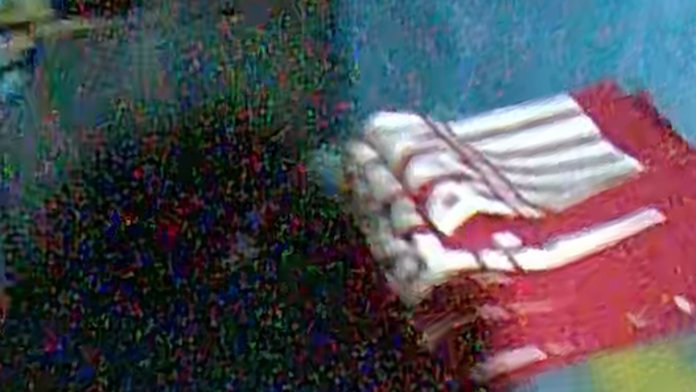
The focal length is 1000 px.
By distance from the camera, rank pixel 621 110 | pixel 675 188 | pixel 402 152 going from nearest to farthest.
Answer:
pixel 675 188
pixel 402 152
pixel 621 110

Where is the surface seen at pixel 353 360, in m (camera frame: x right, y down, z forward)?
(0.004, 0.141, 0.858)

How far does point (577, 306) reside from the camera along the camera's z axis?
84.2 centimetres

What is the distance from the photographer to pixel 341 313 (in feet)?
2.765

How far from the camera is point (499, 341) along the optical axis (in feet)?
2.799

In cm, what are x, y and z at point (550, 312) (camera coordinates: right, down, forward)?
(16.8, 9.7, 84.3)

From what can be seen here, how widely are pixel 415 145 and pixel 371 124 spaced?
68 mm

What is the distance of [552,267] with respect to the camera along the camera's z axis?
0.822 meters

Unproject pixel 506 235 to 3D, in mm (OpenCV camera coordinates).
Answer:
(126, 31, 801)

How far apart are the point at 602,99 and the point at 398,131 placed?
207mm

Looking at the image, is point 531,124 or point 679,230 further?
point 531,124

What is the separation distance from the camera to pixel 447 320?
839 millimetres

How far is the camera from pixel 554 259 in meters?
0.819

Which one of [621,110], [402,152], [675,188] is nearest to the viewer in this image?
[675,188]

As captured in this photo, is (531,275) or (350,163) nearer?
(531,275)

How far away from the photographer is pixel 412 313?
32.92 inches

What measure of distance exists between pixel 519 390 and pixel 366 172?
9.21 inches

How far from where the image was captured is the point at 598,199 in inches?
31.80

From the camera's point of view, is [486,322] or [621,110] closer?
[486,322]

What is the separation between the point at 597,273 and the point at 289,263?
0.828 feet

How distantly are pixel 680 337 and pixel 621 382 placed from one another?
2.46 inches

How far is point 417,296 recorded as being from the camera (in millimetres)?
826

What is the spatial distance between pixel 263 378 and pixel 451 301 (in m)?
0.175
